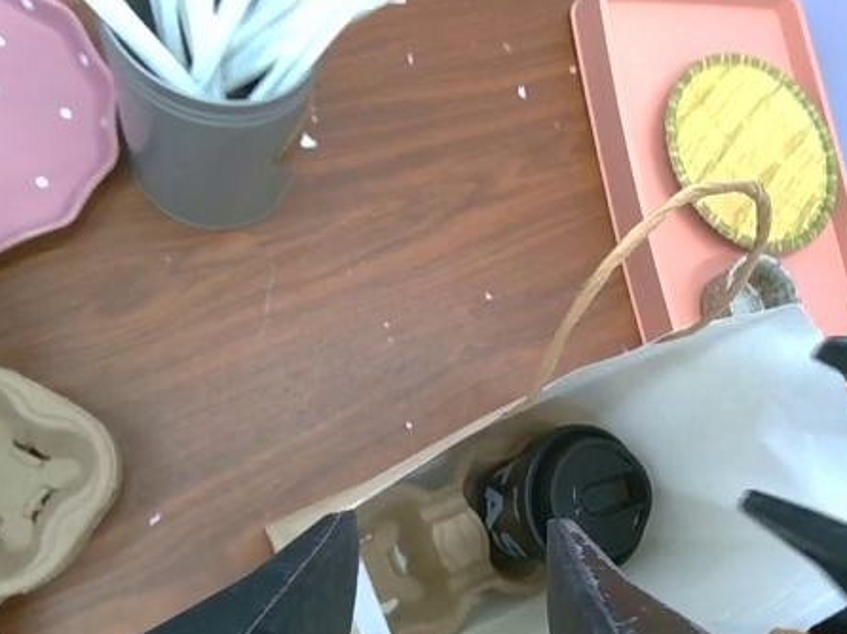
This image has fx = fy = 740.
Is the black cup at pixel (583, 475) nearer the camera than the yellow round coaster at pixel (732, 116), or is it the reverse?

the black cup

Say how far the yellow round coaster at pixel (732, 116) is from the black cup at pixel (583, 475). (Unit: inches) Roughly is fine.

approx. 15 in

